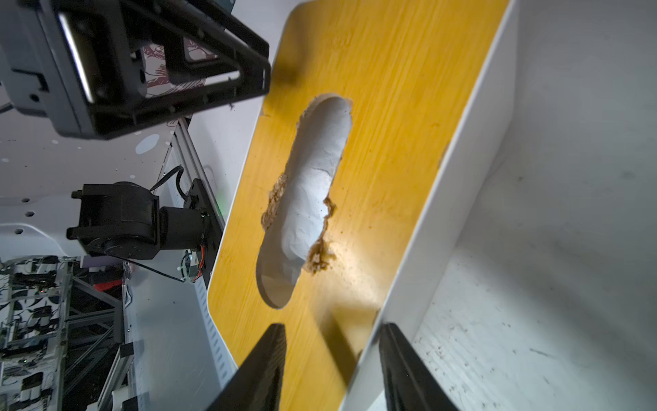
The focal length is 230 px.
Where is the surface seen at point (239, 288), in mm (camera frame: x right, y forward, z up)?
(-56, 143, -50)

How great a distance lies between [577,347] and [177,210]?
440 mm

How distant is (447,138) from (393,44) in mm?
45

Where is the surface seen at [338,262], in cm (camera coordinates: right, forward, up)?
(0.4, 10.2, -2.5)

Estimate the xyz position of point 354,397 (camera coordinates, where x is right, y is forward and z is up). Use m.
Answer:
(0.011, 0.100, -0.079)

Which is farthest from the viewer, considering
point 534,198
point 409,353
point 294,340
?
point 534,198

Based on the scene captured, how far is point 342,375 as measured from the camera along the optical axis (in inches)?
3.78

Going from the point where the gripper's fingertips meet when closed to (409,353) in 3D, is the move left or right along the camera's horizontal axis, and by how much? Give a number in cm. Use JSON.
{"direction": "right", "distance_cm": 2.5}

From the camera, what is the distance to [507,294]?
13.7 centimetres

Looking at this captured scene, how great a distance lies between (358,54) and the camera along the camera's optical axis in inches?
4.16

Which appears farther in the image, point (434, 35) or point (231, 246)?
point (231, 246)

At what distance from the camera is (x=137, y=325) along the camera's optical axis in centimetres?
59.4

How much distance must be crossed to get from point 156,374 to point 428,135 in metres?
0.664

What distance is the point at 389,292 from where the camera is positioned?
0.088 m

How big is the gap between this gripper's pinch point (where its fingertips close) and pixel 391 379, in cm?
2.6

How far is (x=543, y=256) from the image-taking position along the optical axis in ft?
0.423

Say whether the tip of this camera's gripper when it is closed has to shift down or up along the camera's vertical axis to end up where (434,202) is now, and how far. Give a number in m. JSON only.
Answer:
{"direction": "up", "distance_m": 0.051}

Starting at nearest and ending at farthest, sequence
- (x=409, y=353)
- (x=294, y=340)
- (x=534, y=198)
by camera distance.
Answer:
(x=409, y=353) < (x=294, y=340) < (x=534, y=198)

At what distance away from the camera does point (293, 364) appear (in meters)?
0.112

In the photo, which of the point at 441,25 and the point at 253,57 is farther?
the point at 253,57

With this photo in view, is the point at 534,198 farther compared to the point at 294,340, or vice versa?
the point at 534,198

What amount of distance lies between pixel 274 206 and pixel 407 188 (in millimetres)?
74

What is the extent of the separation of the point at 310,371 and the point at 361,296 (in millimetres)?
44

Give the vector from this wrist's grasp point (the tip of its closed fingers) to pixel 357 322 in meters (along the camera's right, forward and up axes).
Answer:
(0.011, -0.001, 0.005)

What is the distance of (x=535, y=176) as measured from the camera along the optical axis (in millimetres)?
135

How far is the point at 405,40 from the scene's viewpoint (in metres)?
0.093
